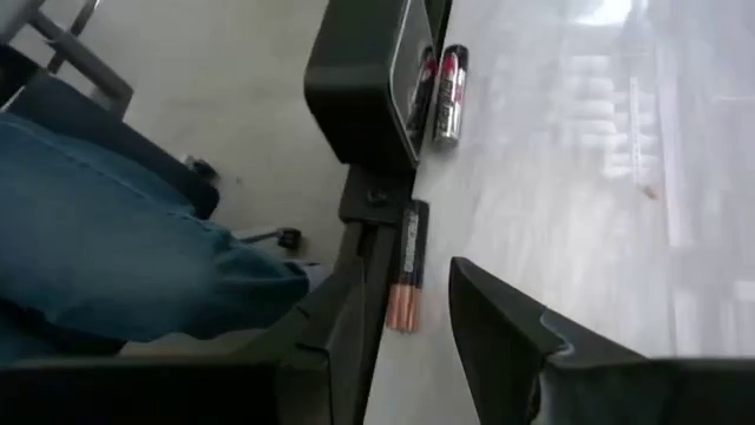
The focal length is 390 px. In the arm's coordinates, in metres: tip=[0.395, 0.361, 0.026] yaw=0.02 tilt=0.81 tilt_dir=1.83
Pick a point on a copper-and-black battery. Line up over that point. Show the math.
Copper-and-black battery: pixel (408, 266)
Spot straight below the gripper: (420, 288)
Gap right in the image ≈ -0.003 m
Gap up in the image ≈ 0.008 m
Image right, in the arm's axes = (cos(yaw), sin(yaw)) = (cos(0.02), sin(0.02)) = (1.000, 0.020)
Image up, in the arm's axes = (-sin(yaw), cos(yaw)) = (-0.020, 1.000)
Move = gap right * image right + gap up * image up = -0.003 * (1.000, 0.020) + 0.008 * (-0.020, 1.000) = (-0.003, 0.008) m
Target = tip + move = (0.395, 0.361) + (-0.003, 0.008) = (0.392, 0.369) m
Length of the move = sqrt((-0.003)^2 + 0.008^2) = 0.009 m
Lined up already (within 0.02 m)? 0.009 < 0.02, so yes
